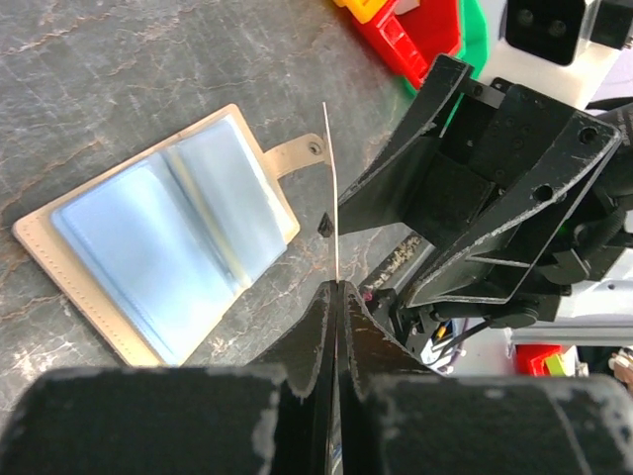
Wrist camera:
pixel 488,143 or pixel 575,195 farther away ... pixel 488,143
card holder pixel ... 154,242
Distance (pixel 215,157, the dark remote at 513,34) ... can't see any dark remote
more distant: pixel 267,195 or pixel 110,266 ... pixel 267,195
